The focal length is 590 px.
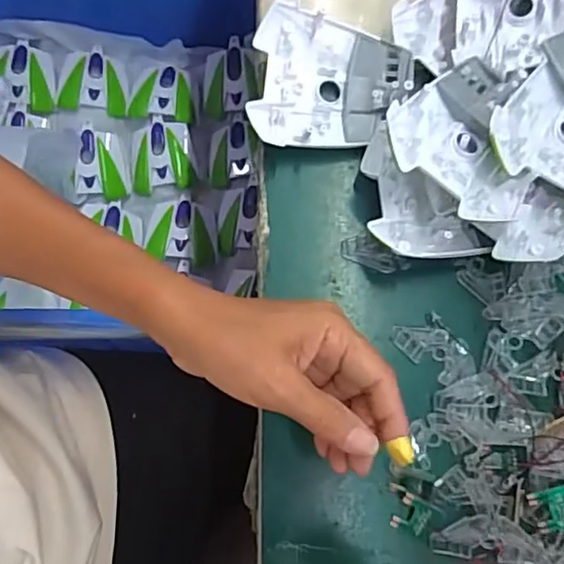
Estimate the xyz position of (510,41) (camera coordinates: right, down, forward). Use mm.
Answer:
(160, -167, 436)

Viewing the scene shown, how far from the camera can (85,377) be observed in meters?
0.51

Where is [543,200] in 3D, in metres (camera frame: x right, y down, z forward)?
(0.171, -0.052, 0.399)

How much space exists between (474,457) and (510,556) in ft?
0.21

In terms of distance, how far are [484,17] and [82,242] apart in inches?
12.60

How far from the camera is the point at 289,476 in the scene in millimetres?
376

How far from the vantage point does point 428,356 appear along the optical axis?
0.39 meters

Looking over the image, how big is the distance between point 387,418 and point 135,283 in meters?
0.15

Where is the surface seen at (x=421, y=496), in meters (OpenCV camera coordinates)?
(0.086, 0.134, 0.360)

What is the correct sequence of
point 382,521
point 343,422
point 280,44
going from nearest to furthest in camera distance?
1. point 343,422
2. point 382,521
3. point 280,44

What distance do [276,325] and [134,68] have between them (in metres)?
0.69

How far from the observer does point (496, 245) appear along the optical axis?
14.99 inches

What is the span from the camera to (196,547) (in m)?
0.54

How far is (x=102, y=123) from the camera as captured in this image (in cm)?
81.6

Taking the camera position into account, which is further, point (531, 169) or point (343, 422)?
point (531, 169)

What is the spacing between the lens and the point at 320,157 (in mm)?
439

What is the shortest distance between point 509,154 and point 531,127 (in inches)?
1.28

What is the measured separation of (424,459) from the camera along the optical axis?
374mm

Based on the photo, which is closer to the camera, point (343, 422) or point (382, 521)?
point (343, 422)

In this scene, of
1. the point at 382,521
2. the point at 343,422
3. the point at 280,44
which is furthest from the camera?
the point at 280,44

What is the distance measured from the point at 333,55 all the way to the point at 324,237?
0.13 metres

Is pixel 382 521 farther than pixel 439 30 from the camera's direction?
No

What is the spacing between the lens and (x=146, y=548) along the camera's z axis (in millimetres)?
533
